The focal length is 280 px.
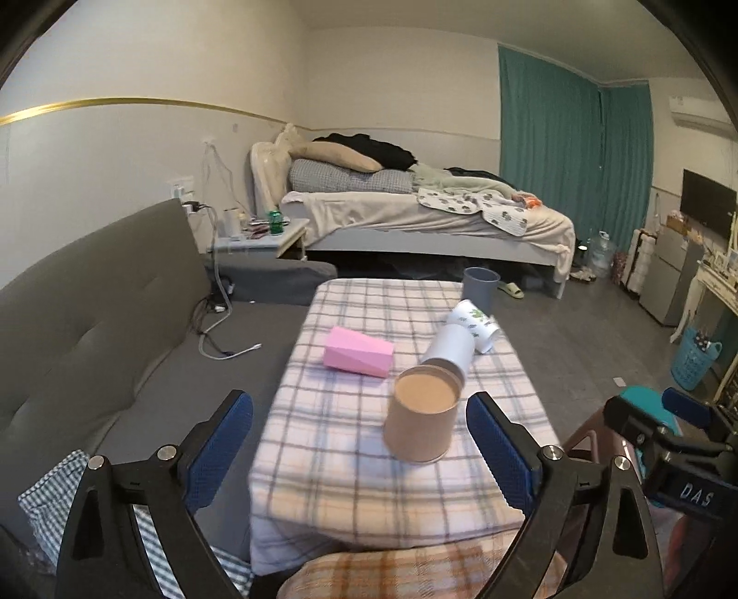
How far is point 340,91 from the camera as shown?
2343 mm

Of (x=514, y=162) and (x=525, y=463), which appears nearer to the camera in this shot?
(x=525, y=463)

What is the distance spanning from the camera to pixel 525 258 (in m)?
1.58

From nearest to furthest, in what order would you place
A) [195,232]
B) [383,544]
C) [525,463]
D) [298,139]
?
[525,463]
[383,544]
[195,232]
[298,139]

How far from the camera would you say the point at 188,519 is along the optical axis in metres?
0.04

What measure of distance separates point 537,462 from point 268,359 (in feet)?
2.50

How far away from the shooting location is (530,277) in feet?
6.00

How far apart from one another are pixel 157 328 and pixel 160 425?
0.33 m

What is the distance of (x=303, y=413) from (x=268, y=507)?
14.2 cm

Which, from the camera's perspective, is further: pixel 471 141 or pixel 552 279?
pixel 471 141

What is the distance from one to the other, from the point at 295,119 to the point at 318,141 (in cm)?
57.3

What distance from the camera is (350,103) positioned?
2.42m

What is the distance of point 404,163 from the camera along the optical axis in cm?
175.9

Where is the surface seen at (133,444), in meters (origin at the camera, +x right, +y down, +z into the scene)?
(-0.536, 0.309, 0.467)

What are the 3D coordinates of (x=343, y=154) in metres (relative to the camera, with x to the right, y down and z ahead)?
(-0.095, -1.069, 1.662)

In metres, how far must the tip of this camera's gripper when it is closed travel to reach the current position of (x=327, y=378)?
0.30

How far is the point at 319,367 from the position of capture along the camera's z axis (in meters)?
0.44

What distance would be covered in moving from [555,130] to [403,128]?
6.164 ft

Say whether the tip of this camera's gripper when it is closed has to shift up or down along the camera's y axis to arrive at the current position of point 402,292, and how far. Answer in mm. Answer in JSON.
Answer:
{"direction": "up", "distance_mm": 89}

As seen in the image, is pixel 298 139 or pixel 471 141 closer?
pixel 298 139

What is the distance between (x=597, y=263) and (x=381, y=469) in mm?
3041

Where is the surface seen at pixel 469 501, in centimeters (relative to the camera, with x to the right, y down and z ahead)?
(12.0, 20.0, 24.2)

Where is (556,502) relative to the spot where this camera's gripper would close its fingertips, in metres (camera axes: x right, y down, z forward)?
(0.050, 0.012, -0.085)

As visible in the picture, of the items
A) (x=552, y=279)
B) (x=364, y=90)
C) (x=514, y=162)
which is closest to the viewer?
(x=552, y=279)

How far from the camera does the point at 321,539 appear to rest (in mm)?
236

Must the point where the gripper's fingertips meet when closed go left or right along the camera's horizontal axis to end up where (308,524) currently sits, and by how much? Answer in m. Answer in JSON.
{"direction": "left", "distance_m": 0.050}

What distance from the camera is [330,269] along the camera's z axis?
100.8cm
